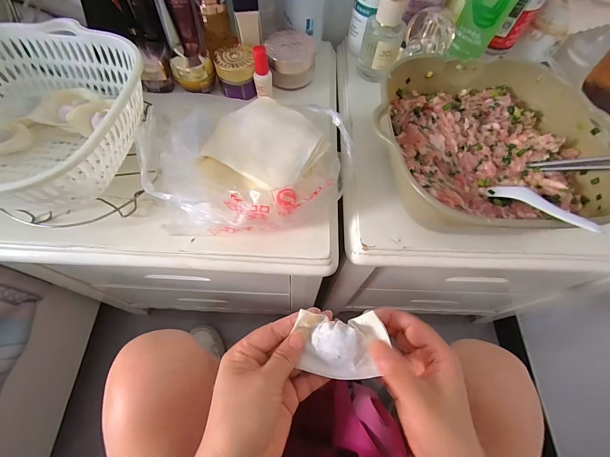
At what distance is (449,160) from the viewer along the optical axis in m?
0.312

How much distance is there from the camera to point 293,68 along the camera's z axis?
0.401 meters

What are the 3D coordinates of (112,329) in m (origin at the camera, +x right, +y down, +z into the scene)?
(-0.441, 0.231, 0.676)

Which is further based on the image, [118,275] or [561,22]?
[118,275]

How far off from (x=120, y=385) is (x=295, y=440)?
45.2cm

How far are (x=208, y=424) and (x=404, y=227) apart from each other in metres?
0.253

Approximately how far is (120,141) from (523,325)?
84.3 centimetres

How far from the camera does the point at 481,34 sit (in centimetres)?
37.5

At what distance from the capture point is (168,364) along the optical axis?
26.8 centimetres

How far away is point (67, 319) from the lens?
0.555 metres

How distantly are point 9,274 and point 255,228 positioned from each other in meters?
0.418

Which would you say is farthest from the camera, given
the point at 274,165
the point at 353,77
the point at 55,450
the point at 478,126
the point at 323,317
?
the point at 55,450

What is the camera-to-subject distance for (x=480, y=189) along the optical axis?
30.0 centimetres

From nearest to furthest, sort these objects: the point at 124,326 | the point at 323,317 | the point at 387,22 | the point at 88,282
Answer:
1. the point at 323,317
2. the point at 387,22
3. the point at 88,282
4. the point at 124,326

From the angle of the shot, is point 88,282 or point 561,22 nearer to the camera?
point 561,22

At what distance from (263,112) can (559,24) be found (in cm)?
41.6

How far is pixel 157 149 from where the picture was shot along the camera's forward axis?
281 mm

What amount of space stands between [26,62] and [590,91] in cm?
71.5

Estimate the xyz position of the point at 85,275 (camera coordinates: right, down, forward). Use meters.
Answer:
(-0.365, 0.078, 0.492)

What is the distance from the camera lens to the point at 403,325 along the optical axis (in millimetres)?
264

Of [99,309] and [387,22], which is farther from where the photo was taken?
[99,309]

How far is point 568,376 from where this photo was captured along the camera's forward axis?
0.577m

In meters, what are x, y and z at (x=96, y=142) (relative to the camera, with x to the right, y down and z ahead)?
(-0.171, -0.070, 0.242)
